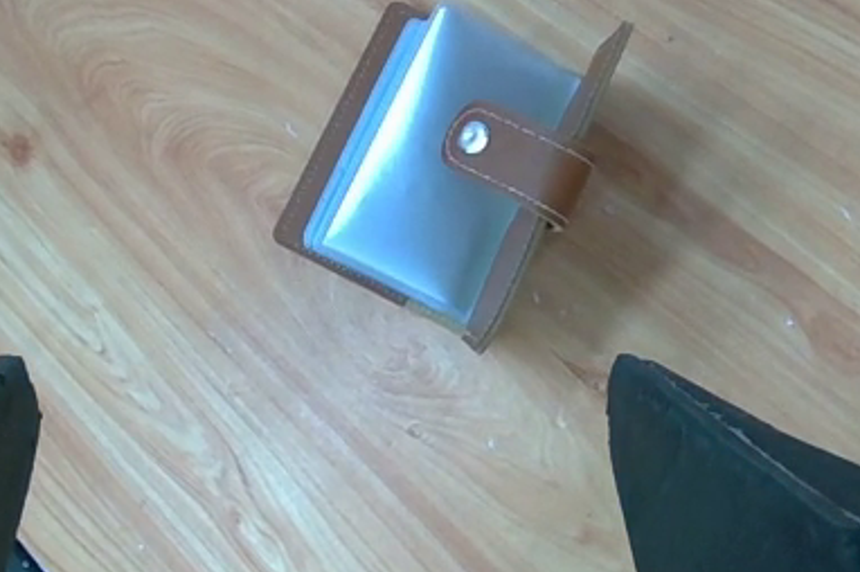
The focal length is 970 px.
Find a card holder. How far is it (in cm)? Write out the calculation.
Location: (433, 185)
Edge pixels: (383, 296), (516, 37)
Size in the image = √((516 - 383)² + (296 - 37)²) = 291 px
Real size ≈ 10.1 cm
Depth = focal length · real size / size in the image = 970 · 10.1 / 291 = 33.7 cm
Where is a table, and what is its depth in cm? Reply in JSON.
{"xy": [840, 5], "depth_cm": 32.7}
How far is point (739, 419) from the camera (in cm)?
11.2
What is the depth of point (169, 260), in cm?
39.2
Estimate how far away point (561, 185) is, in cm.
29.6
